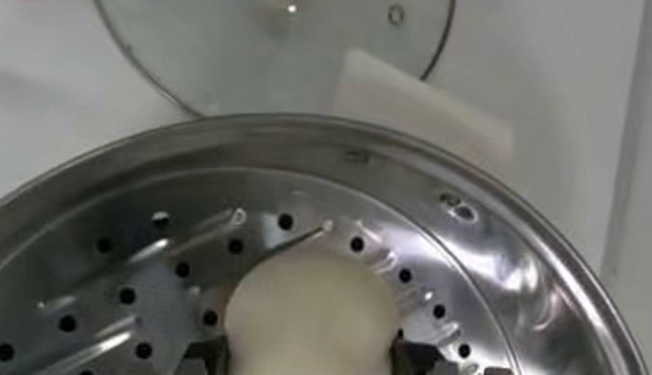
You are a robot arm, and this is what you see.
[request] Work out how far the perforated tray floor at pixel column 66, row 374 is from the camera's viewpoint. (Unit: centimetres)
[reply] 21.4
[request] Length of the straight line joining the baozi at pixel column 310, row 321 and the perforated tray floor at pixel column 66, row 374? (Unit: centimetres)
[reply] 9.8
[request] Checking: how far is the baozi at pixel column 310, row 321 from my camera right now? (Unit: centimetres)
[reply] 21.1
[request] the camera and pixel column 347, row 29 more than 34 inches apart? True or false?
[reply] False
